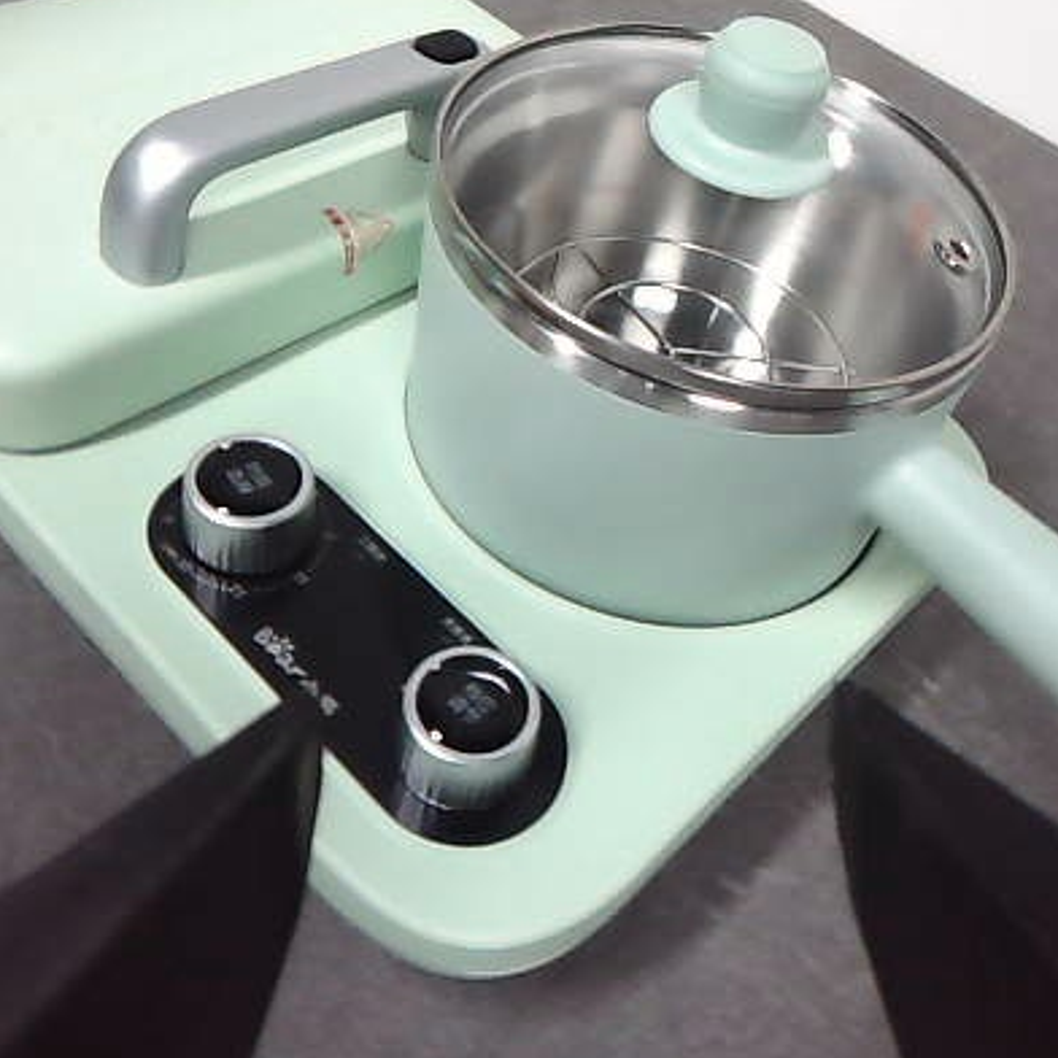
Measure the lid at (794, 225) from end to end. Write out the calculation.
Actual span ≈ 15.4 cm
Endpoints: (438, 225), (999, 225)
Span in the image = 999 − 438 = 561 px
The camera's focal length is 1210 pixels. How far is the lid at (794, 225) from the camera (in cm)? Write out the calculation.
Distance from the camera = focal length × actual span / span in the image = 1210 × 15.4 / 561 = 33.2 cm
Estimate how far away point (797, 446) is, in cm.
28.3
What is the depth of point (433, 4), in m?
0.477
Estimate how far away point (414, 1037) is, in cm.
30.3
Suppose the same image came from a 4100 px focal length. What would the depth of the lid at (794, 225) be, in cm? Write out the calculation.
Distance from the camera = focal length × actual span / span in the image = 4100 × 15.4 / 561 = 112.5 cm
